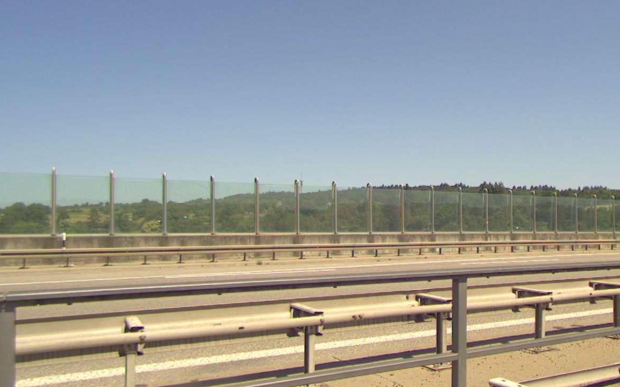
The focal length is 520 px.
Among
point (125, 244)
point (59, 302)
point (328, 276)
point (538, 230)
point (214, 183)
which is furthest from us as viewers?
point (538, 230)

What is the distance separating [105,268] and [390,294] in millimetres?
12048

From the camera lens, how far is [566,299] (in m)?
6.01

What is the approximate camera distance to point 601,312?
774 centimetres

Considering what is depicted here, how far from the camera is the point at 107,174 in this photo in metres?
21.9

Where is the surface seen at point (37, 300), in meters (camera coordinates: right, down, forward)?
(-5.19, 1.99, 10.63)

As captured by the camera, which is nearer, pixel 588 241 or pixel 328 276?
pixel 328 276

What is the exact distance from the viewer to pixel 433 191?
94.2 feet

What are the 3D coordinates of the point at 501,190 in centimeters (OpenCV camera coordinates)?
(1167, -19, 3075)

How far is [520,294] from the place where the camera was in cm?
564

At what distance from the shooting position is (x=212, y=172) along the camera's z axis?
77.4 ft

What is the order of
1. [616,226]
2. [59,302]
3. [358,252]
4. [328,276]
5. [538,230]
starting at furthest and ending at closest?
[616,226]
[538,230]
[358,252]
[328,276]
[59,302]

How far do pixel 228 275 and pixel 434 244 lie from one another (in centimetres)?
1584

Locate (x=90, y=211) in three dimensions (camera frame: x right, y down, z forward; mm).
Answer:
(-8544, 688, 21597)

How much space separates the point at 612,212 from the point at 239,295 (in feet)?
109

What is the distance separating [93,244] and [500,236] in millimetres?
21789

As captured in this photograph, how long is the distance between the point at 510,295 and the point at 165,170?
19078 mm

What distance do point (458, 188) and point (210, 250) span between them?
565 inches

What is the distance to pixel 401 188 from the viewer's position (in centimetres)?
2756

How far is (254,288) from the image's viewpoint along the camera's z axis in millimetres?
12114

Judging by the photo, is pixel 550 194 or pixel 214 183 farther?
pixel 550 194

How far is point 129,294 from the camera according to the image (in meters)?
11.3

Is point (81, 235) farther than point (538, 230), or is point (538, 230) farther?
point (538, 230)
